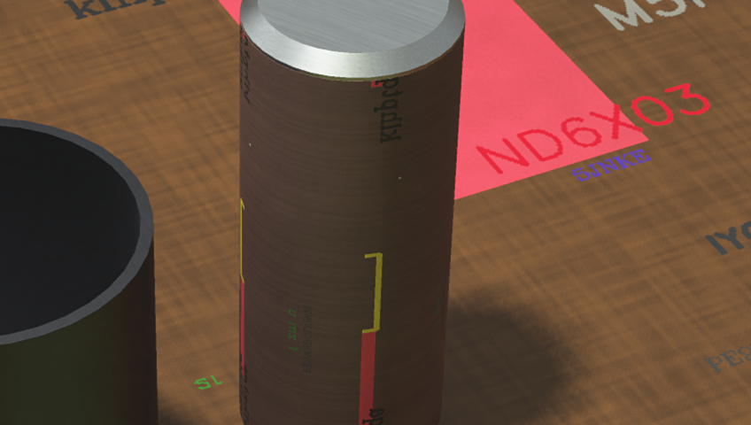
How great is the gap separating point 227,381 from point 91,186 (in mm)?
98

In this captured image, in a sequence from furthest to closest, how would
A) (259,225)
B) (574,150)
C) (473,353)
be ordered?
1. (574,150)
2. (473,353)
3. (259,225)

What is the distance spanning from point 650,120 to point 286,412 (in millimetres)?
191

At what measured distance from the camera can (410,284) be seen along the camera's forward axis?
682 mm

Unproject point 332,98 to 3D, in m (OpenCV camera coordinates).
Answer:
(-0.010, -0.026, 0.640)

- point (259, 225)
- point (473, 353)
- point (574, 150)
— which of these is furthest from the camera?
point (574, 150)

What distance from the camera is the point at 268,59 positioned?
2.110ft

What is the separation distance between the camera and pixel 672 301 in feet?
2.56

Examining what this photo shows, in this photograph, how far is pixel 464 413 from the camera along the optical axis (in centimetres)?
74.1

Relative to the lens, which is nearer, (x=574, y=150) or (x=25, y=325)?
(x=25, y=325)

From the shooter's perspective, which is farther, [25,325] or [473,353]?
[473,353]

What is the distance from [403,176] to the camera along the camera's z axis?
2.159 feet

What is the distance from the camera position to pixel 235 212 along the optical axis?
80.4 centimetres

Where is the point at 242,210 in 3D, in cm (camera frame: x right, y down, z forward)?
(-3.3, -0.1, 68.6)

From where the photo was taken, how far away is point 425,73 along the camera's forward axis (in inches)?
25.31

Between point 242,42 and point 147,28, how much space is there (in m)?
0.22

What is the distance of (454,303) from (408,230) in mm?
109

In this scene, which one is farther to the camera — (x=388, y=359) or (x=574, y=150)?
(x=574, y=150)

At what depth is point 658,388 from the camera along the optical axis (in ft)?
2.46

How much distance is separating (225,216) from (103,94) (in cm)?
7.0

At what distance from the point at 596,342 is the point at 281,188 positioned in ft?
0.45

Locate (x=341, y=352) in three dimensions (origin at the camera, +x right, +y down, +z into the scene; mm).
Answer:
(-8, 35, 688)

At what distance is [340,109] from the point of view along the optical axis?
642 mm
